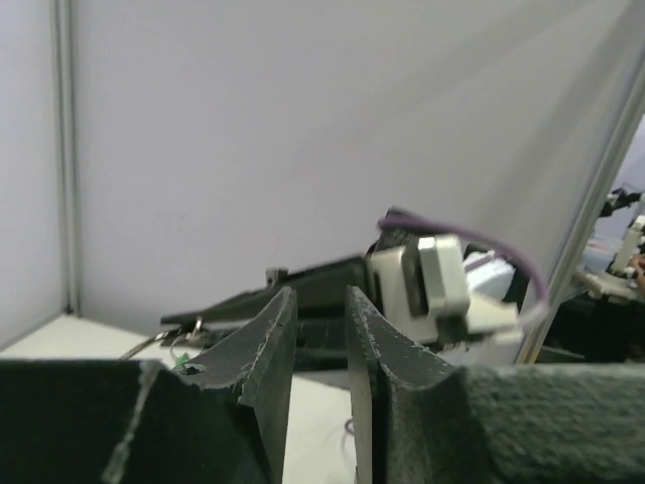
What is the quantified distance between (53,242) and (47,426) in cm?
100.4

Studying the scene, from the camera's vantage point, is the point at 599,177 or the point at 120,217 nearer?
the point at 599,177

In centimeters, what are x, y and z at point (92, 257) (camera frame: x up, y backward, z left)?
(-2.7, -91.0, 53.5)

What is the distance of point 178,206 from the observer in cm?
82.6

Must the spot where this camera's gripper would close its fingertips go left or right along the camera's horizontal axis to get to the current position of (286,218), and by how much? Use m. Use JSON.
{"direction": "left", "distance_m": 0.072}

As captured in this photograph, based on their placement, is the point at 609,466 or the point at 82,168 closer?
the point at 609,466

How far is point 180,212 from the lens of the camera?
2.723ft

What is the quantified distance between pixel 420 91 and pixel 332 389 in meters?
0.600

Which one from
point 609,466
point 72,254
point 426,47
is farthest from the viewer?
point 72,254

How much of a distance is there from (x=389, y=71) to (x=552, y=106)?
0.283m

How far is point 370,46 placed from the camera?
0.666 m

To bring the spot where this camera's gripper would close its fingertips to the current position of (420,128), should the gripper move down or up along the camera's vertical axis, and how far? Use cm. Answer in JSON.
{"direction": "up", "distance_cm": 22.6}

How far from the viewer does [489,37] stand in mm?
639

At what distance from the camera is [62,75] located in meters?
0.757

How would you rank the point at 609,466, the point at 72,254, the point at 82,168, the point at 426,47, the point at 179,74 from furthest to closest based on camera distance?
the point at 72,254 → the point at 82,168 → the point at 179,74 → the point at 426,47 → the point at 609,466

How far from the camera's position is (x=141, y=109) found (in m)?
0.768

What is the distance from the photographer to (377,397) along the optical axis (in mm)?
62

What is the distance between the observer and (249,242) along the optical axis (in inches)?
32.41

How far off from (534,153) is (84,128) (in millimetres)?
876

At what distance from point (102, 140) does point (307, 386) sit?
0.661m

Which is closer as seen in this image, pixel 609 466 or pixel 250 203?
pixel 609 466

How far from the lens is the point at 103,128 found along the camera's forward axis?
79.8 cm

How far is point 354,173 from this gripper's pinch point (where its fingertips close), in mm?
612

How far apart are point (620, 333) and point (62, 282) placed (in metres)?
2.265

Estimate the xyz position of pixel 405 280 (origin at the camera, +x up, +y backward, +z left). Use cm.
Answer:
(-2.1, -23.4, -4.9)

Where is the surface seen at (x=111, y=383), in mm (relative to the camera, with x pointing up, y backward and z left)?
(-12, -33, 18)

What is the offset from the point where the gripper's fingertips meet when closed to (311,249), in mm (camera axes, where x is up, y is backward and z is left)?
(11, -653, 22)
